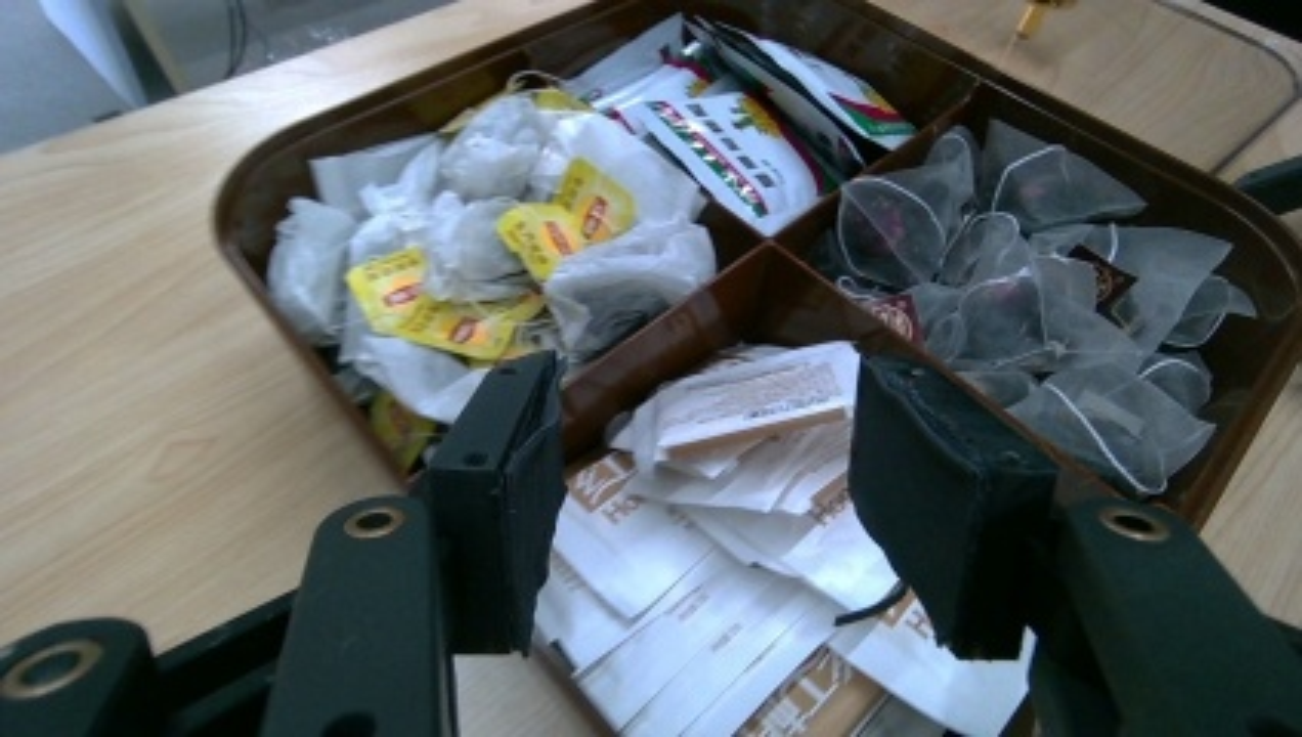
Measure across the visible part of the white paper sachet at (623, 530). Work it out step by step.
Actual size ≈ 2.6 cm
Edge pixels: (580, 574), (649, 504)
Size in pixels = sqrt((649 - 580)^2 + (574 - 504)^2) = 98 px
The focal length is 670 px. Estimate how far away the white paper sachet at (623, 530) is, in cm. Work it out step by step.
Distance from the camera = focal length * actual size / size in pixels = 670 * 2.6 / 98 = 17.8 cm
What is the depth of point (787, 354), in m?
0.201
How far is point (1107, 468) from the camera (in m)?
0.170
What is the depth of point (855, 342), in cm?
20.0
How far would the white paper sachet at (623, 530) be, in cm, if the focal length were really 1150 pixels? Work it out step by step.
Distance from the camera = focal length * actual size / size in pixels = 1150 * 2.6 / 98 = 30.5 cm
